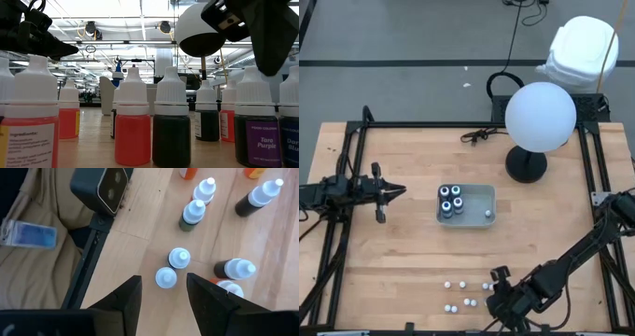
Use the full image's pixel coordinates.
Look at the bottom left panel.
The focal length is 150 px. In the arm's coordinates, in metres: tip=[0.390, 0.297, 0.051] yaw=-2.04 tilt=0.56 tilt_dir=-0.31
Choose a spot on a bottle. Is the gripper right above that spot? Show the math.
Bottle: at (166, 276)
Going straight down, the gripper lands at: (164, 278)
Error right in the picture ≈ 0.001 m
Error up in the picture ≈ 0.002 m
Picture right, in the arm's axes = (cos(yaw), sin(yaw)) = (cos(-2.04), sin(-2.04)) = (-0.452, -0.892)
Picture up, in the arm's axes = (-sin(yaw), cos(yaw)) = (0.892, -0.452)
Move = error right * picture right + error up * picture up = 0.001 * (-0.452, -0.892) + 0.002 * (0.892, -0.452) = (0.001, -0.002) m
Goal = tip + move = (0.390, 0.297) + (0.001, -0.002) = (0.391, 0.295) m
Distance to move = sqrt(0.001^2 + (-0.002)^2) = 0.002 m
Lined up (within 0.02 m)? 0.002 < 0.02, so yes
